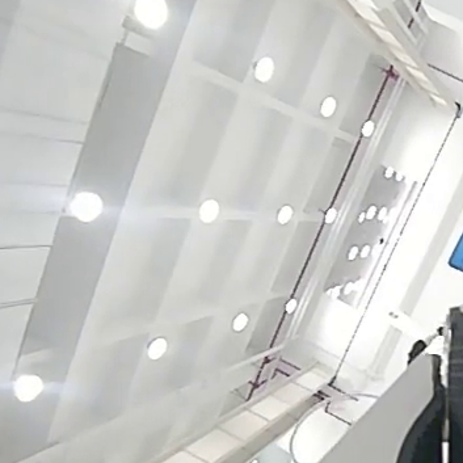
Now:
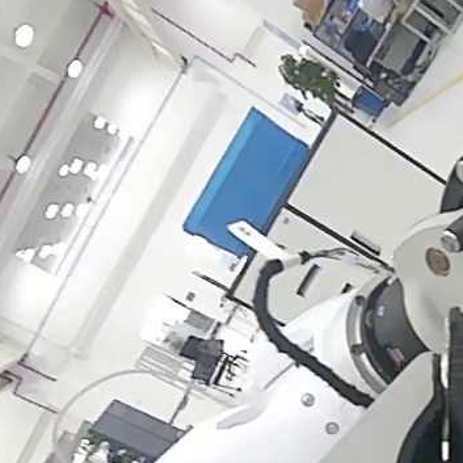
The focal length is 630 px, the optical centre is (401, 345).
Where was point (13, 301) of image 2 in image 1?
[324, 331]
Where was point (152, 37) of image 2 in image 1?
[430, 90]
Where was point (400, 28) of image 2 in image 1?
out of view
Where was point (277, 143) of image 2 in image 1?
out of view
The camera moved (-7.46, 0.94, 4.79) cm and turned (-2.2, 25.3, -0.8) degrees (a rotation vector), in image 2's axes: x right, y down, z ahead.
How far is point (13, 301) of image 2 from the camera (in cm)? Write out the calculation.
Same point in image 1: (324, 331)
Lens distortion: too large to triangulate
Estimated depth ≈ 551.8 cm
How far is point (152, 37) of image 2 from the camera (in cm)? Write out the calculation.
Same point in image 1: (430, 90)
Lens distortion: too large to triangulate
Estimated depth ≈ 545.4 cm
